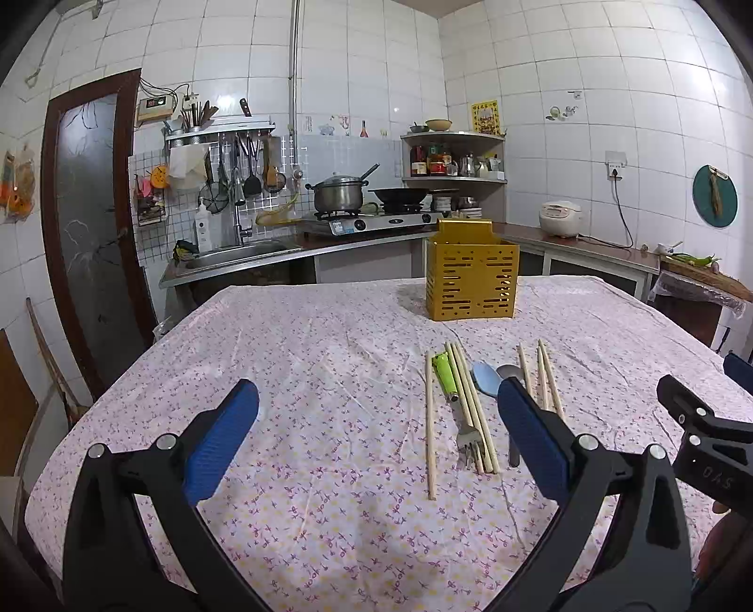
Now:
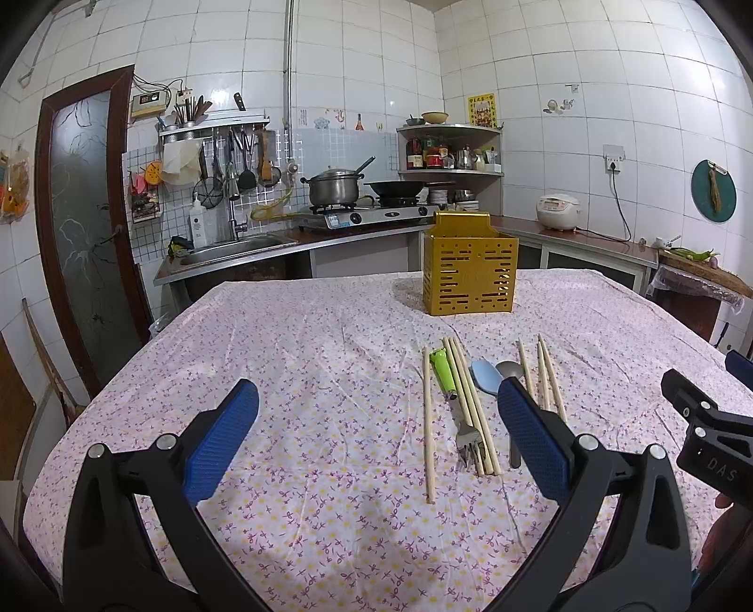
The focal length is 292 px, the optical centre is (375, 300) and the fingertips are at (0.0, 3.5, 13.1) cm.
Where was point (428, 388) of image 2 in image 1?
[430, 390]
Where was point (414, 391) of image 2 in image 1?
[416, 392]
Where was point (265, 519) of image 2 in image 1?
[270, 514]
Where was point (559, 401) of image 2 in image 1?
[558, 403]
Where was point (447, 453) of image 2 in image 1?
[448, 451]
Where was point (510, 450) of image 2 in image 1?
[509, 449]
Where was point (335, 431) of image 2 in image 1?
[340, 430]
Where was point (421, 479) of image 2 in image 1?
[423, 477]
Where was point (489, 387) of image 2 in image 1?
[489, 389]
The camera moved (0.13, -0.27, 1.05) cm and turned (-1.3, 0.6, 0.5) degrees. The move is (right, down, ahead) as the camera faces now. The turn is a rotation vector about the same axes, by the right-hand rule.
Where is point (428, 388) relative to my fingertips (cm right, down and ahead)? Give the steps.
In image 1: (430, 390)
Lens distortion: small
Corrected for the turn = (430, 390) rotated by (1.3, -0.6, -0.5) degrees = (427, 382)
Parallax in y = 382 - 388 = -6 px, too small to triangulate
Depth by eye ≈ 29.9 cm
Right of the camera ≈ 5.7 cm
Down from the camera ≈ 9.4 cm
From the fingertips = (right, down, depth) - fingertips = (5.7, 9.4, 29.9) - (0.0, 3.5, 13.1) = (5.7, 5.9, 16.8) cm
Between the fingers? no
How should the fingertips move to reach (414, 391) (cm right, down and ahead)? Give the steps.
In image 1: (416, 392)
Lens distortion: small
Corrected for the turn = (416, 392) rotated by (1.3, -0.6, -0.5) degrees = (413, 384)
Parallax in y = 384 - 391 = -7 px, too small to triangulate
Depth by eye ≈ 30.0 cm
Right of the camera ≈ 4.1 cm
Down from the camera ≈ 9.7 cm
From the fingertips = (right, down, depth) - fingertips = (4.1, 9.7, 30.0) - (0.0, 3.5, 13.1) = (4.1, 6.2, 16.9) cm
Between the fingers? no
